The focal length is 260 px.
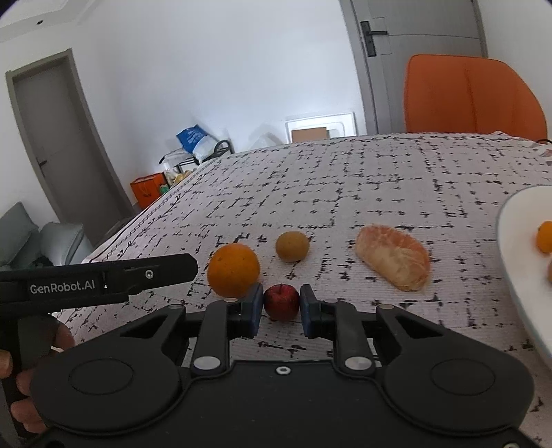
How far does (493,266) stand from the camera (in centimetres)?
14.4

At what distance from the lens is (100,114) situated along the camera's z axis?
2018 mm

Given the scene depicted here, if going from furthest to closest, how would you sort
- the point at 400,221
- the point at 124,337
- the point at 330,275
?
the point at 400,221 → the point at 330,275 → the point at 124,337

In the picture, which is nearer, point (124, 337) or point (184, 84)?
point (124, 337)

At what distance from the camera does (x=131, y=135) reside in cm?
207.9

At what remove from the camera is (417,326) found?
0.07 m

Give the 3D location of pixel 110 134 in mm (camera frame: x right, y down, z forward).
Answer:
(-1829, -981, 2143)

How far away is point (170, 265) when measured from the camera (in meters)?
0.14

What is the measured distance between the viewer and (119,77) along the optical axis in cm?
170.5

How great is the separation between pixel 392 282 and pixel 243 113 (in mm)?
1804

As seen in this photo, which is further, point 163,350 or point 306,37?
point 306,37

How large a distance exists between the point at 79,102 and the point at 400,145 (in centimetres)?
284.8

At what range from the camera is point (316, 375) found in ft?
0.17

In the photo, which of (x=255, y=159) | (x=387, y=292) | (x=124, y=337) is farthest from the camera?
(x=255, y=159)

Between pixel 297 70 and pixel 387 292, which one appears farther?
pixel 297 70

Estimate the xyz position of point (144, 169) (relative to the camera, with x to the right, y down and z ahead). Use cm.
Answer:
(-140.2, -58.9, 228.7)

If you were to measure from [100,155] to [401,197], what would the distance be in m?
2.84

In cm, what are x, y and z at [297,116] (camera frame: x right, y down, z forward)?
(9.3, -74.7, 161.3)

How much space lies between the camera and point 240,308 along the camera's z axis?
9.8 centimetres

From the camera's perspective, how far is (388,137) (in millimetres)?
402

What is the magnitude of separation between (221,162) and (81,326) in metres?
0.40

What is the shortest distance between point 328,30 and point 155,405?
67.22 inches

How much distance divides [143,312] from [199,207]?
179 millimetres
